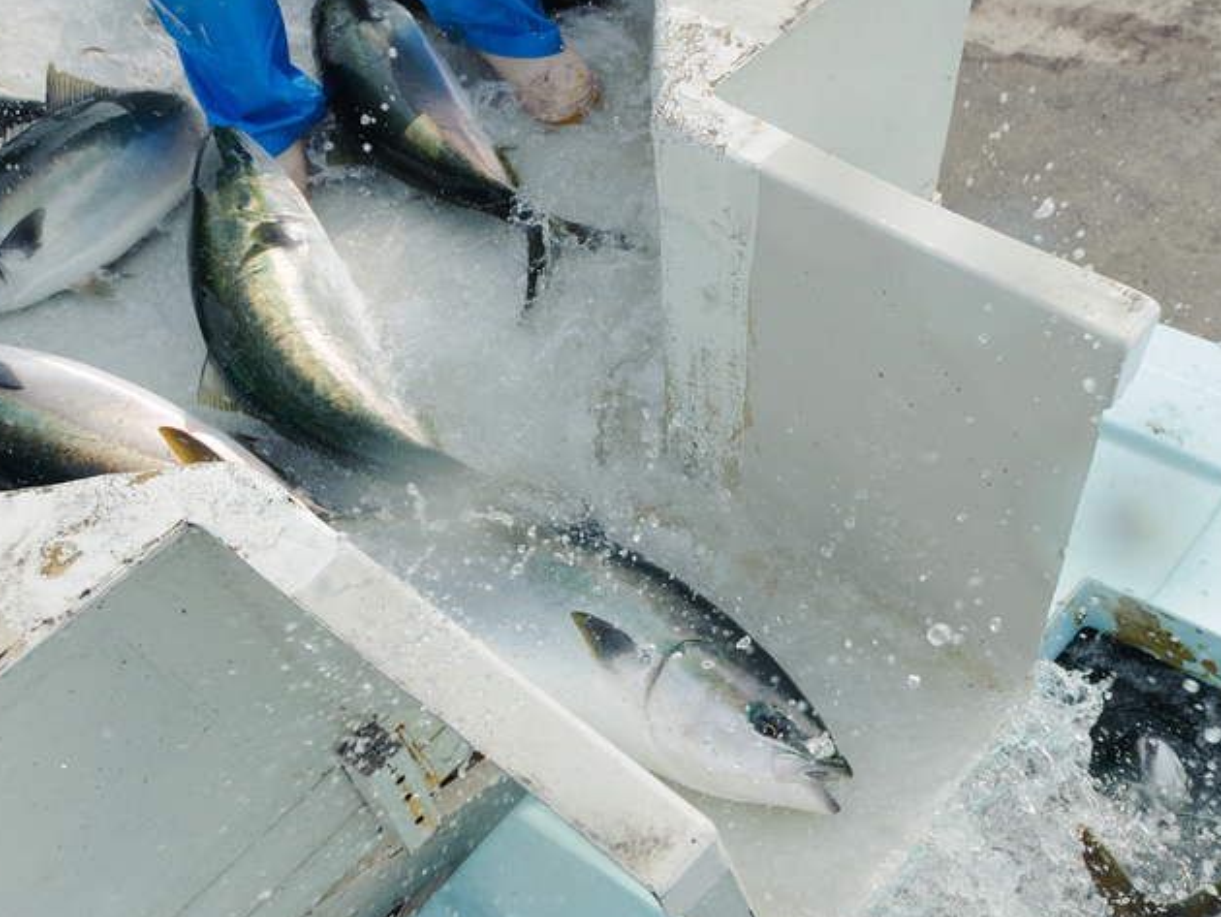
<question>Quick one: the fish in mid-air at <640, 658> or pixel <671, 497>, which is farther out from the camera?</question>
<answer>Looks like pixel <671, 497>.</answer>
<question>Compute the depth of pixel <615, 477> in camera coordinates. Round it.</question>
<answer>The depth is 1.8 m.</answer>
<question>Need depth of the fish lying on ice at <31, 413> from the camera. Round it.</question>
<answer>I'd say 1.6 m.</answer>
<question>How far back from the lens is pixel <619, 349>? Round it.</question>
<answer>About 1.9 m from the camera.</answer>
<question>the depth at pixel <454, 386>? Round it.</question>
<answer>Roughly 1.9 m.</answer>
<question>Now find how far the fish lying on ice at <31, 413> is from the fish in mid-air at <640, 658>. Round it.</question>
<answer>Straight line: 0.9 m.</answer>
